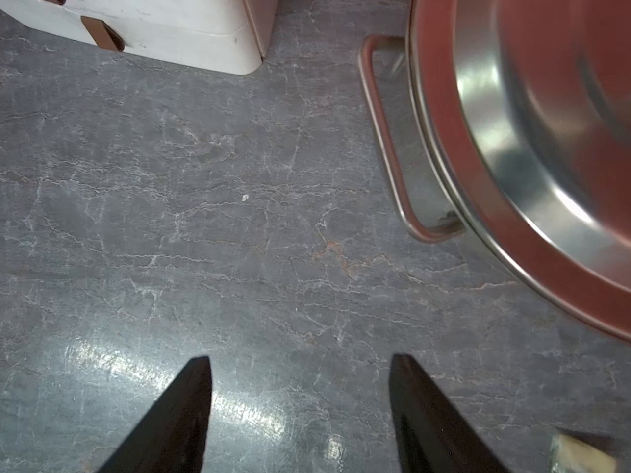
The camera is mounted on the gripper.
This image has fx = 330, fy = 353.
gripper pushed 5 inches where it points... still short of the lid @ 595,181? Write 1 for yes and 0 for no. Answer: 0
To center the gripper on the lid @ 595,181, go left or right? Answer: Right, no doubt.
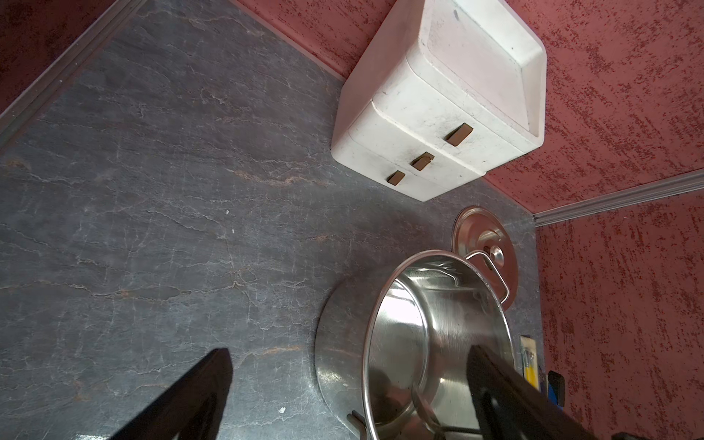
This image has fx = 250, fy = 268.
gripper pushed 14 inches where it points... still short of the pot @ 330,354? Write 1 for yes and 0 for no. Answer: 0
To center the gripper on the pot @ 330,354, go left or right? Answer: Left, no doubt.
